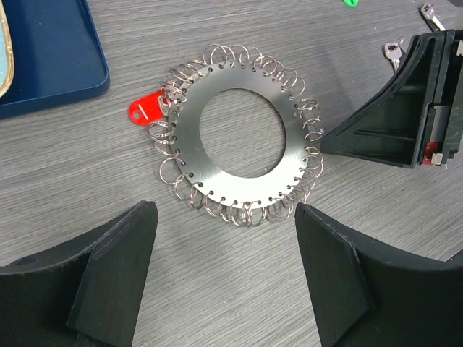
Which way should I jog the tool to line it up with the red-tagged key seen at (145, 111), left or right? left
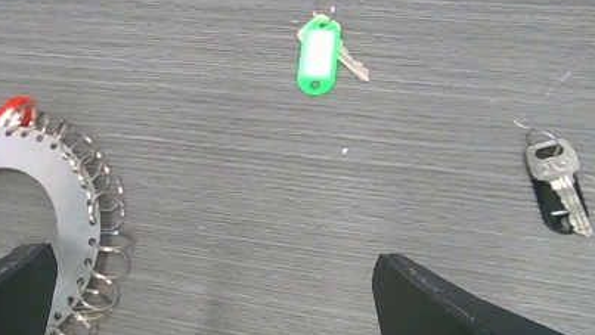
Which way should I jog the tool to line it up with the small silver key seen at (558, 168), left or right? right
